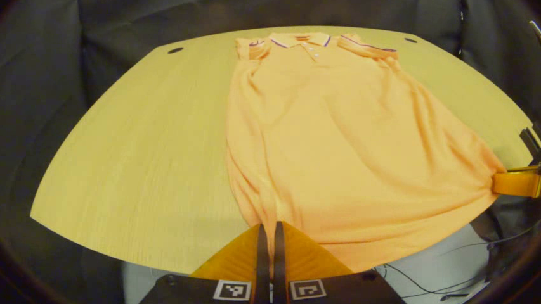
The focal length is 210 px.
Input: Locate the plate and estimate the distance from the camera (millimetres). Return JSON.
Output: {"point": null, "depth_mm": null}
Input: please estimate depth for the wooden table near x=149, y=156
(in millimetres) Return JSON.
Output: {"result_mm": 230}
